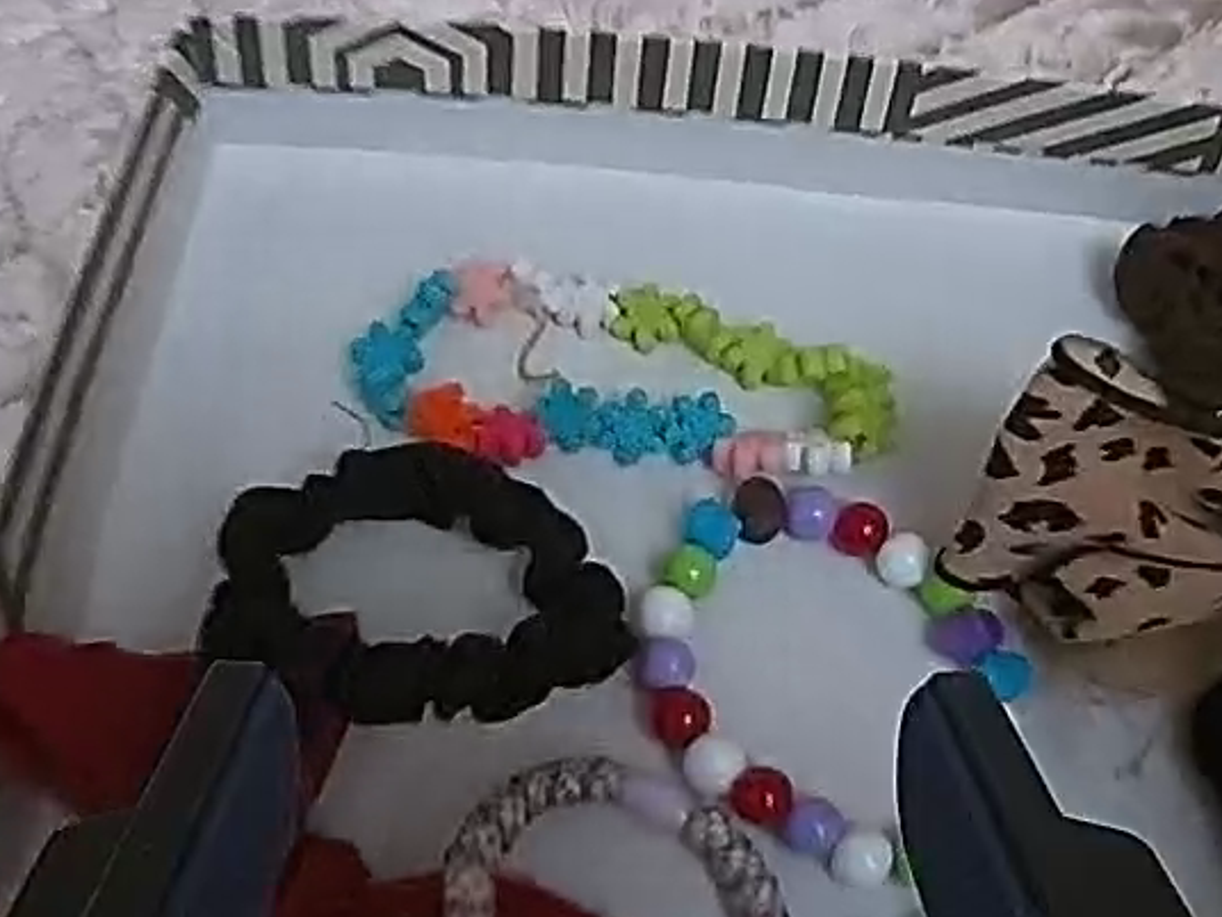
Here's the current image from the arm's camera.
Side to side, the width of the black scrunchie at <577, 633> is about 0.064 m.
